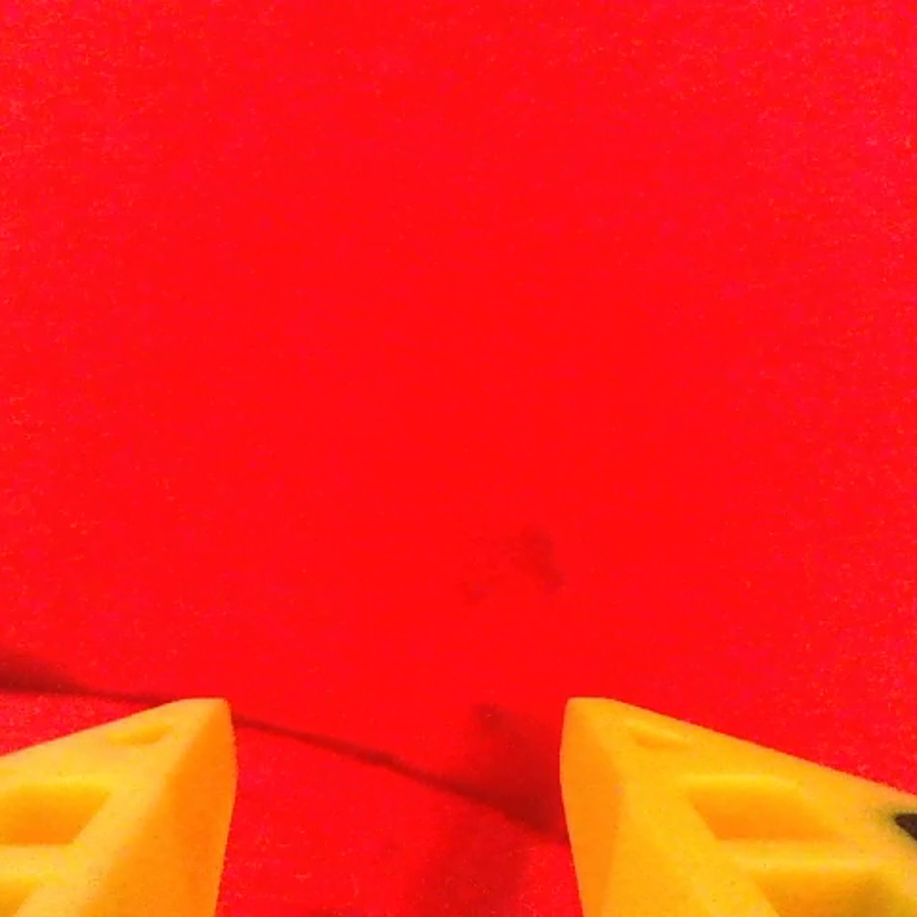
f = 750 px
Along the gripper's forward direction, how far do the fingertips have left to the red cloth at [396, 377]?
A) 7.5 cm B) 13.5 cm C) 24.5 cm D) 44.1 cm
A

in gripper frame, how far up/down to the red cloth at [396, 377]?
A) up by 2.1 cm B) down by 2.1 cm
A

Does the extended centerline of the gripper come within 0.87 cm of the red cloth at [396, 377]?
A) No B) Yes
A

